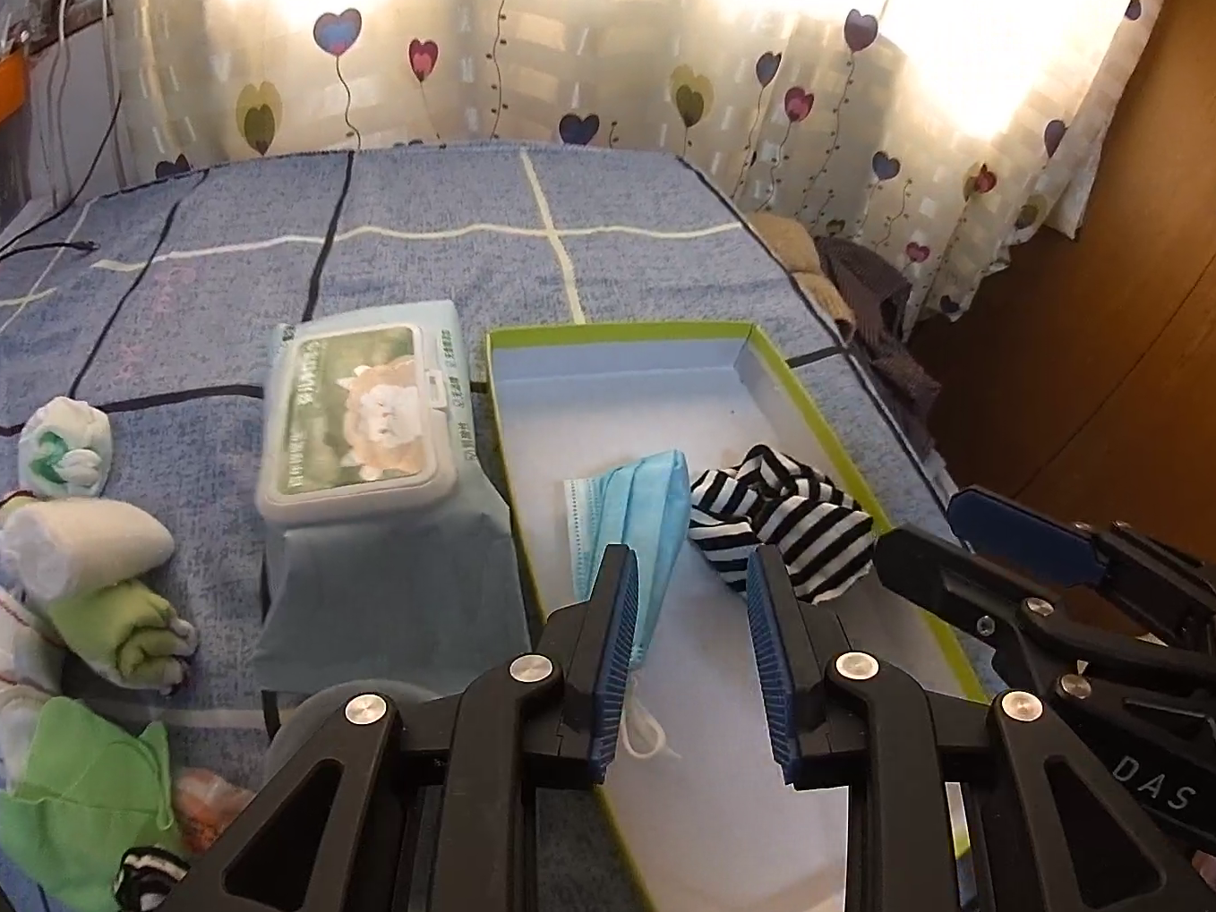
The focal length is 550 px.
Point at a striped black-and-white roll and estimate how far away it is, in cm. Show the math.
Pixel: (772, 498)
Edges: (723, 579), (830, 480)
Apparent size = sqrt((830 - 723)^2 + (579 - 480)^2) = 146 px
True size ≈ 6.3 cm
Depth = focal length * true size / apparent size = 550 * 6.3 / 146 = 23.7 cm
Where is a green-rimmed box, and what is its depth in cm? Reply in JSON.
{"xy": [737, 862], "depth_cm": 15.0}
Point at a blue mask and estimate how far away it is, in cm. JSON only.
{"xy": [637, 507], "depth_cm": 19.7}
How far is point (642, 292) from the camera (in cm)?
35.3
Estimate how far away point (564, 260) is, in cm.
35.2
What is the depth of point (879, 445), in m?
0.31
